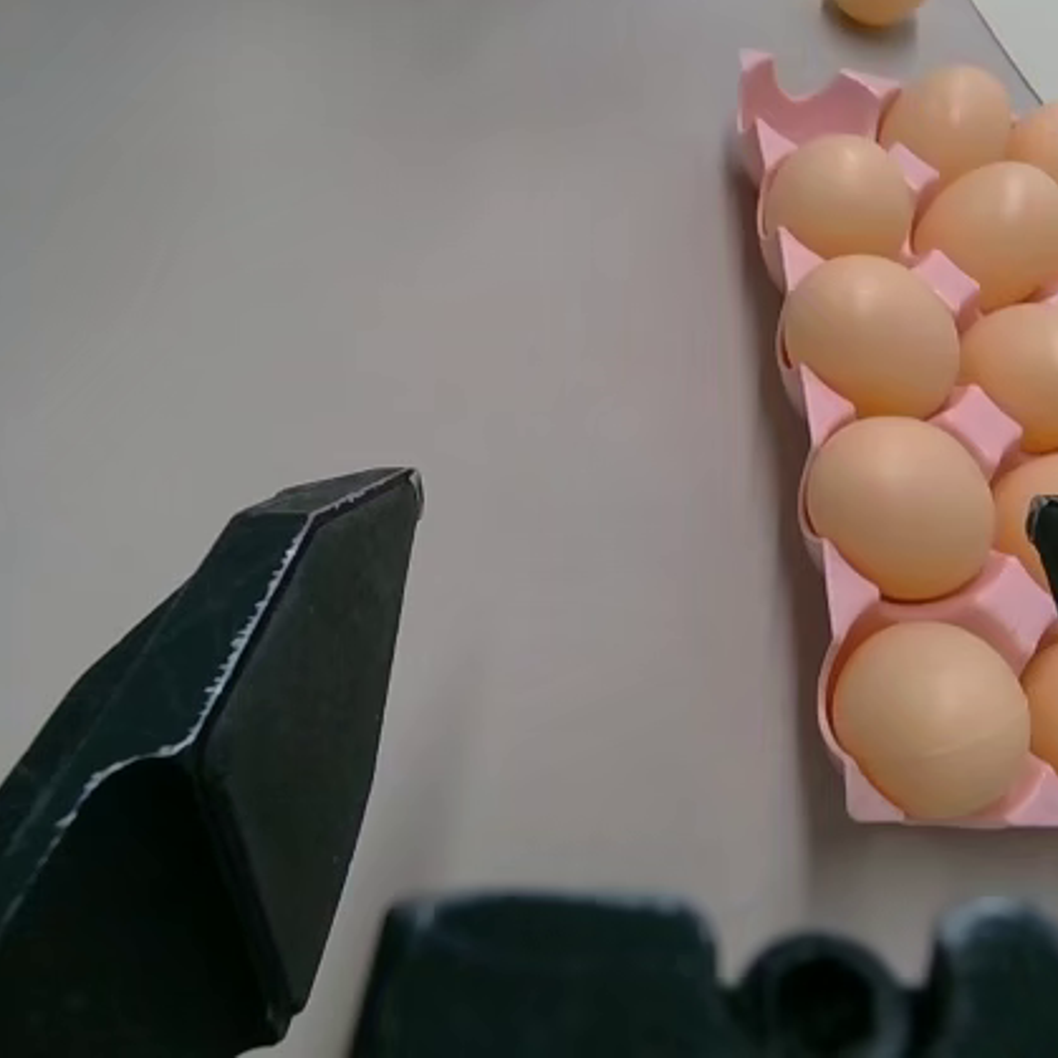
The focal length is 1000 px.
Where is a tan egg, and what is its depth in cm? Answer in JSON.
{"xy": [998, 223], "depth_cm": 28.1}
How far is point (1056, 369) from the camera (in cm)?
25.0
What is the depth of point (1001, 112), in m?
0.316
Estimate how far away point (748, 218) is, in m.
0.315
